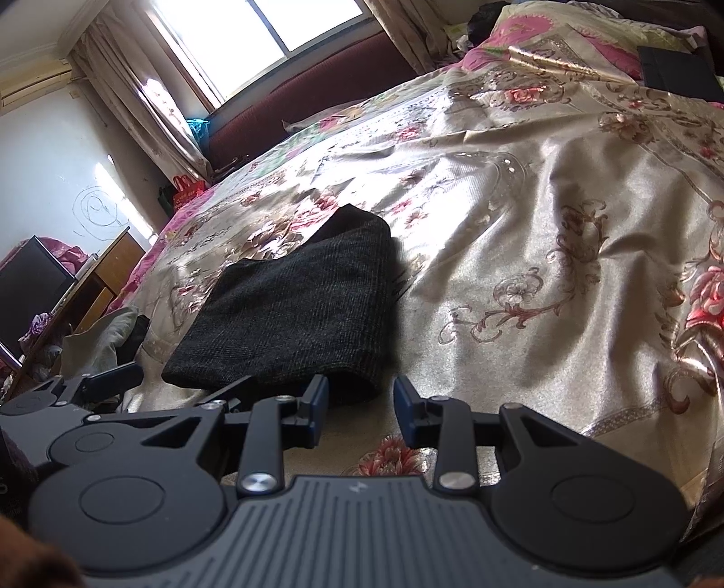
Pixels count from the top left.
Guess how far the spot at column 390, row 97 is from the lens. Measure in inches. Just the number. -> 38.2
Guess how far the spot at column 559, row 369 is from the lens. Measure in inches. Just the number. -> 6.4
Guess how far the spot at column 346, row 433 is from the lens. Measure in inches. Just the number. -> 8.3
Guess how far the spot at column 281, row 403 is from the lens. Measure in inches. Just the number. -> 3.5
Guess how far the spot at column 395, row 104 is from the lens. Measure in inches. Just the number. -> 31.4
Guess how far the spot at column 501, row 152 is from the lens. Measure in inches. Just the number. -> 14.8
